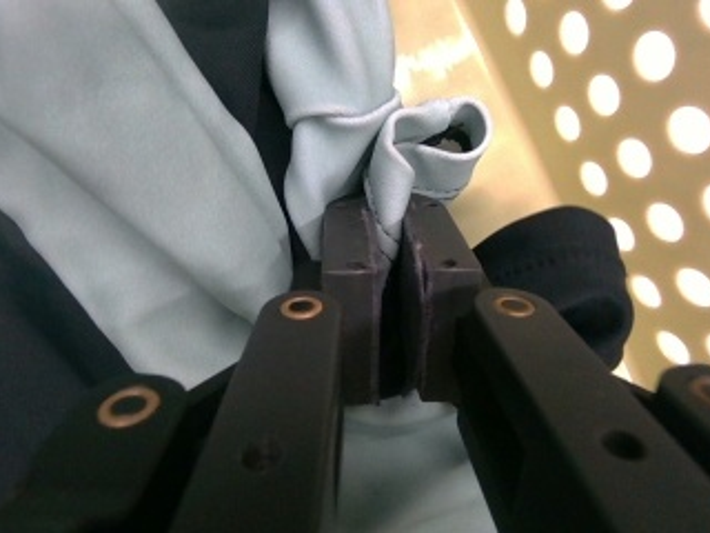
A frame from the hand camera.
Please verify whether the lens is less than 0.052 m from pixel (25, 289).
No.

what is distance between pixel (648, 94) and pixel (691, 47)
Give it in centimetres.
1.2 cm.

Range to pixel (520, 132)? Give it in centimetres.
13.9 cm.

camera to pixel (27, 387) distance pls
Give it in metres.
0.110 m.

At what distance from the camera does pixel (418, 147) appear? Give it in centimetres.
10.2 cm.

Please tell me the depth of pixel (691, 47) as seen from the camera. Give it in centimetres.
8.1 cm.

